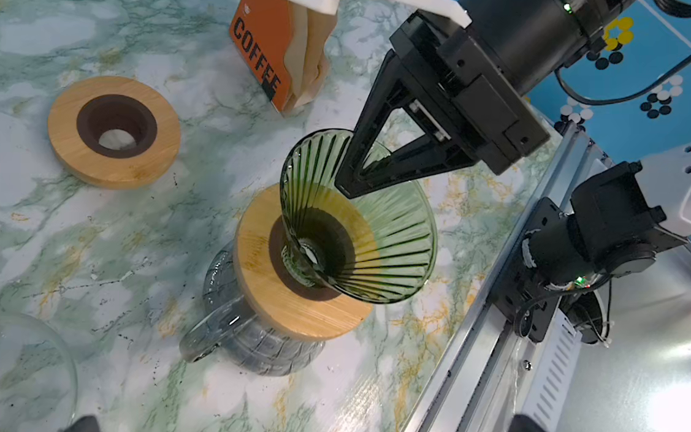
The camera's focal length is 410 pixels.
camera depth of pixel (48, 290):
27 centimeters
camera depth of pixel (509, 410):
42 centimeters
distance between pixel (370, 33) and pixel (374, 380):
43 centimeters
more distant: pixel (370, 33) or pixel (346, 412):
Pixel (370, 33)
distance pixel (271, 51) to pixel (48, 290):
28 centimeters
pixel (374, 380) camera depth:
37 centimeters
